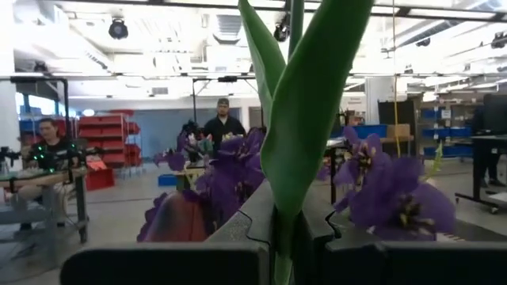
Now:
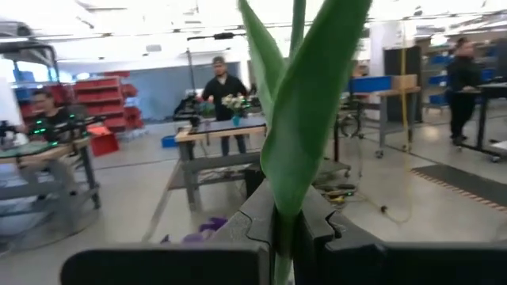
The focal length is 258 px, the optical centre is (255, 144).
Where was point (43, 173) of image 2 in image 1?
[33, 203]
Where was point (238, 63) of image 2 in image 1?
[239, 109]
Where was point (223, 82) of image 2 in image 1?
[223, 122]
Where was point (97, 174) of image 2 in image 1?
[87, 208]
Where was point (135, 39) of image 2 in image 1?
[144, 80]
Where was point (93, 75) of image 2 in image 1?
[98, 112]
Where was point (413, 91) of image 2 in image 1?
[407, 140]
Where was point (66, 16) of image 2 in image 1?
[83, 57]
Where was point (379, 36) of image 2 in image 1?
[373, 89]
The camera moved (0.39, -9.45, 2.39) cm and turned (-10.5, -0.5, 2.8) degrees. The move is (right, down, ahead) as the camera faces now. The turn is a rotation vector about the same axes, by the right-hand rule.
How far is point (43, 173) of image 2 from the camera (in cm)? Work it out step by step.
Same point in image 1: (33, 203)
Lens distortion: small
Without the rotation = (33, 203) rotated by (10.5, 0.5, -2.8) degrees = (45, 165)
Parallax in y = 165 − 173 = -8 px, too small to triangulate
Depth by eye ≈ 262.8 cm
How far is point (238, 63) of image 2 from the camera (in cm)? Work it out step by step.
Same point in image 1: (239, 109)
Lens distortion: small
Without the rotation = (239, 109) rotated by (10.5, 0.5, -2.8) degrees = (238, 60)
Parallax in y = 60 − 63 = -3 px, too small to triangulate
Depth by eye ≈ 465.5 cm
